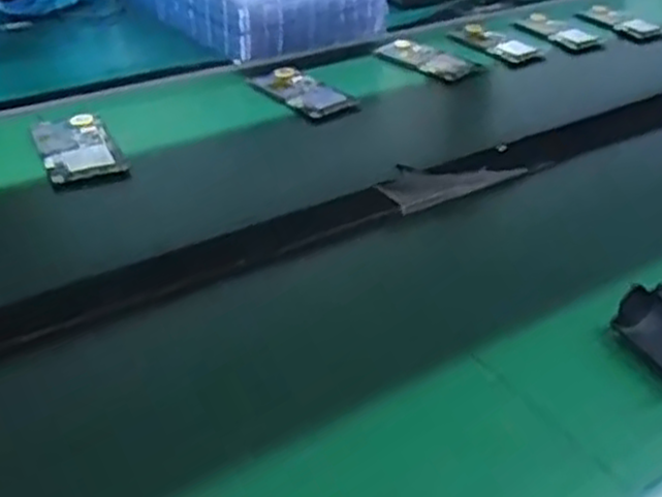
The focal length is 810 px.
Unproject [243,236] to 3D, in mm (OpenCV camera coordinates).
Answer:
(-69, -10, 638)

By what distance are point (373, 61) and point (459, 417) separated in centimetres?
54.9

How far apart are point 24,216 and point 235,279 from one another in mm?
184

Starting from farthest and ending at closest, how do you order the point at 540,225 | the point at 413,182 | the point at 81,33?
the point at 81,33 > the point at 540,225 > the point at 413,182

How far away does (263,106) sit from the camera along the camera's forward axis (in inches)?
32.02

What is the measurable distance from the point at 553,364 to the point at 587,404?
1.46 inches

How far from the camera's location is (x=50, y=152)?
0.719 meters

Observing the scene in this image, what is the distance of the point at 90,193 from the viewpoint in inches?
27.44

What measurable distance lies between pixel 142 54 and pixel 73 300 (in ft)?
2.061

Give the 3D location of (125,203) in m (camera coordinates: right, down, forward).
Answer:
(-0.180, -0.040, 0.713)

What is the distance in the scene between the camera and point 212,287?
0.632 meters

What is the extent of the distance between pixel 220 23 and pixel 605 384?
59.2 centimetres

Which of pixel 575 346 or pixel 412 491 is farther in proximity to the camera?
pixel 575 346

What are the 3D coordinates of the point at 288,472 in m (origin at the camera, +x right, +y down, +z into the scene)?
(-0.024, 0.129, 0.472)

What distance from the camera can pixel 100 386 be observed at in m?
0.574

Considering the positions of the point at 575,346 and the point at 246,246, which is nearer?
the point at 575,346

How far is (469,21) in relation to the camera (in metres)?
1.060

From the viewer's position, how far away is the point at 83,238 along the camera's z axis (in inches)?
27.26

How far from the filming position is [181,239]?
744 millimetres

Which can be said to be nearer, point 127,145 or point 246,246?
point 246,246

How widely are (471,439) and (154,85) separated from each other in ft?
1.769

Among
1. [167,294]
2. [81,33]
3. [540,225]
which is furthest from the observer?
[81,33]

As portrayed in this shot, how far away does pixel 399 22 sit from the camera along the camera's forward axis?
3.453ft
